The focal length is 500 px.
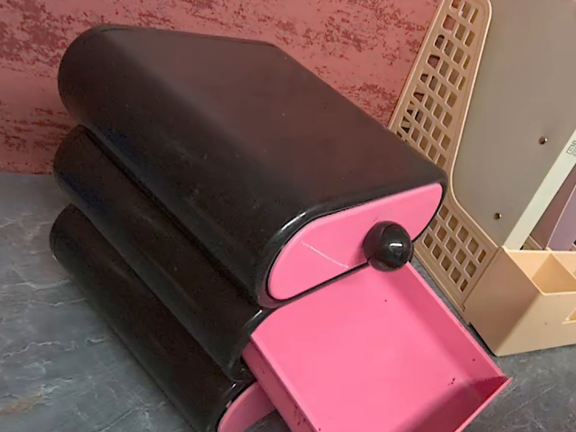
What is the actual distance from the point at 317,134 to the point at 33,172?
1.152 feet

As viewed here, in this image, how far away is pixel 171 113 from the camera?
298 mm

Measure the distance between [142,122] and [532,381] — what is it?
45.0cm

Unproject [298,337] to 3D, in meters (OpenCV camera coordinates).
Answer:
(0.009, 0.077, 0.330)

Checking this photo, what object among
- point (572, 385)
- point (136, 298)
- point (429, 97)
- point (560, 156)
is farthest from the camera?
point (429, 97)

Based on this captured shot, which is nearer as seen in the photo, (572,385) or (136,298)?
(136,298)

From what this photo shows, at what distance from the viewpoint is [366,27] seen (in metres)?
0.600

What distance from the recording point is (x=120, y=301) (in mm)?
353

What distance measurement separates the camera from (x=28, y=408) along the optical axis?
0.326 m

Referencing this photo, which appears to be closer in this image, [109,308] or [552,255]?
[109,308]

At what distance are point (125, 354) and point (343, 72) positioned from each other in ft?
1.314

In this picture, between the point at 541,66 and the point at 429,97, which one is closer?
the point at 541,66

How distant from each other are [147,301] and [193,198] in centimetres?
9.8

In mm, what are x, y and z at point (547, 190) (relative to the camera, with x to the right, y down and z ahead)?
(265, -24, 480)

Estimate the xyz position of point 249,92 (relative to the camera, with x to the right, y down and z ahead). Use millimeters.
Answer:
(-21, -72, 340)

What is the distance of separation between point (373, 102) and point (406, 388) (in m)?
0.413

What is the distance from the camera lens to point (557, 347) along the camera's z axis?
1.846 feet

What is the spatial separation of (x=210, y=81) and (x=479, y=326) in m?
0.377

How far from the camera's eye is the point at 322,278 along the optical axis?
29.7 centimetres

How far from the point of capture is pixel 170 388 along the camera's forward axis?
12.95 inches

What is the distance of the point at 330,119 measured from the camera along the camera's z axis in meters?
0.352

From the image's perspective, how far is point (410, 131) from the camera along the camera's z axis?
65.8 cm

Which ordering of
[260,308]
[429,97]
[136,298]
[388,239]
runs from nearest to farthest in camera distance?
1. [260,308]
2. [388,239]
3. [136,298]
4. [429,97]
